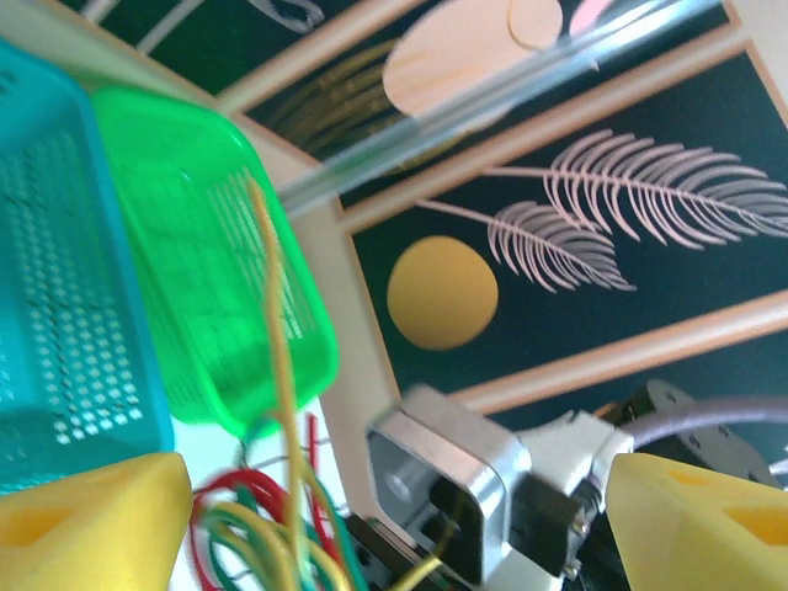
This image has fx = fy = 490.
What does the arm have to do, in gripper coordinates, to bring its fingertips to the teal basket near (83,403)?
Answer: left 25.0 cm, then down 17.5 cm, then forward 23.8 cm
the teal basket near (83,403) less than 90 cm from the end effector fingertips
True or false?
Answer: true
